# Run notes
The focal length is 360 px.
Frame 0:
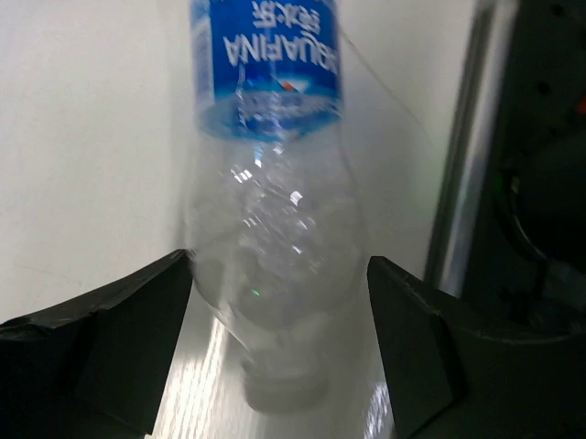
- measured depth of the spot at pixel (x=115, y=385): 87mm
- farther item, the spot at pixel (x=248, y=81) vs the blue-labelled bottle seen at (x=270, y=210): the blue-labelled bottle seen at (x=270, y=210)
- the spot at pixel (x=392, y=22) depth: 182mm
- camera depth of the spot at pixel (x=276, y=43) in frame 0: 116mm
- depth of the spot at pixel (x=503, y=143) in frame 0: 170mm
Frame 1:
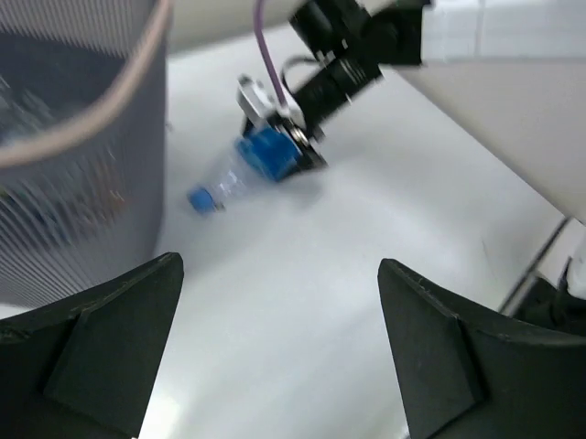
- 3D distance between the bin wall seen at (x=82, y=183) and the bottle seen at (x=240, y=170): 352mm
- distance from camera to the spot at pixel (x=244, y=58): 701mm
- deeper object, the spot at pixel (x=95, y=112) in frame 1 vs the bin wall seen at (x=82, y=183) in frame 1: the bin wall seen at (x=82, y=183) in frame 1
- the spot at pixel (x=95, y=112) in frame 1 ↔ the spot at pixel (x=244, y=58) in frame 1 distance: 591mm
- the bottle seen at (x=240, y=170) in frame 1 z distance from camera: 557mm
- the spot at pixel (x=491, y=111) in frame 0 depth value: 176mm
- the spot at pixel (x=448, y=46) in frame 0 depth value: 183mm
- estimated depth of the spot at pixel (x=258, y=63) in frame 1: 703mm
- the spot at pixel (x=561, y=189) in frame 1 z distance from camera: 690mm
